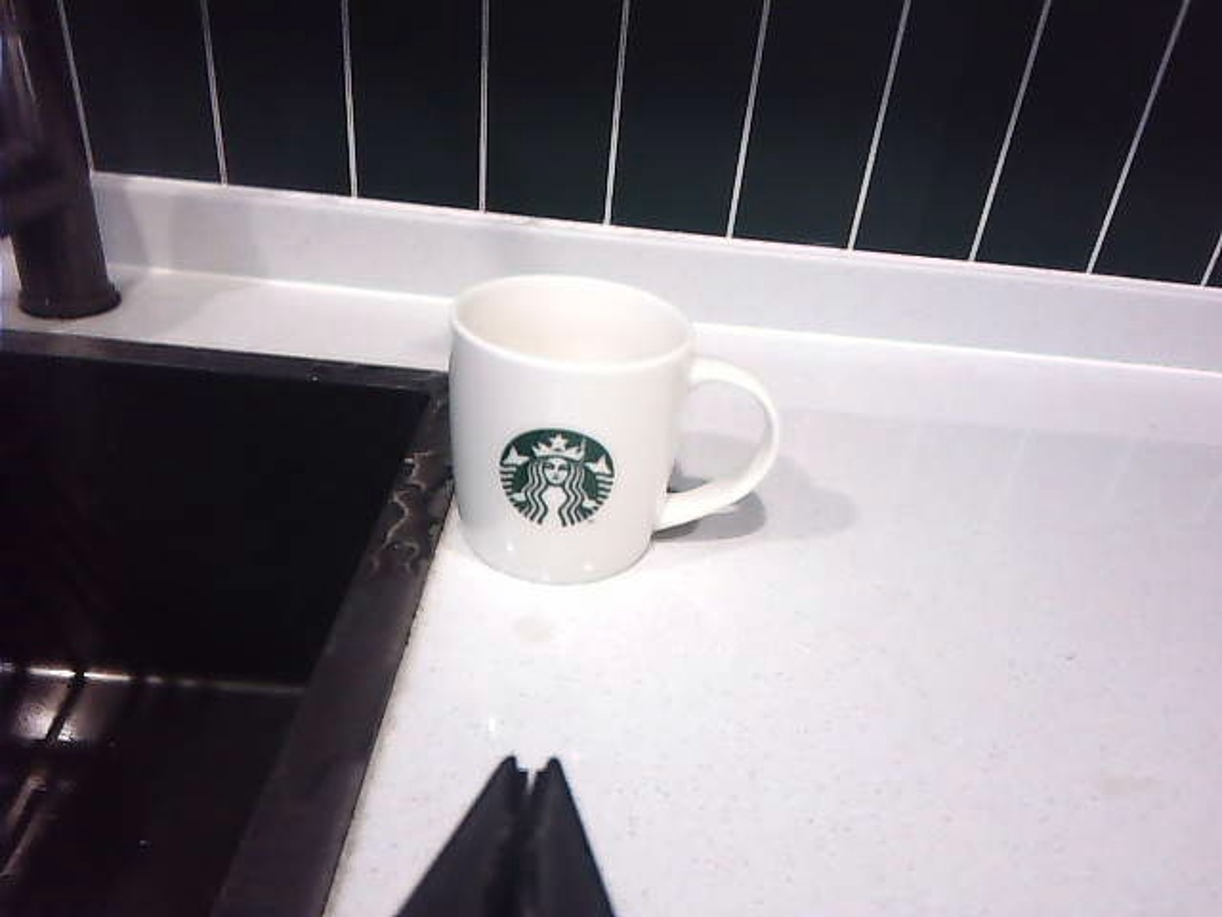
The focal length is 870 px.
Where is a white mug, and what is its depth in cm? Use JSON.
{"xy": [571, 426], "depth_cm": 28.2}
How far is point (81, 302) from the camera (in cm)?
47.4
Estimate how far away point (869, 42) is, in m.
0.49
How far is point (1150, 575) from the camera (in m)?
0.37
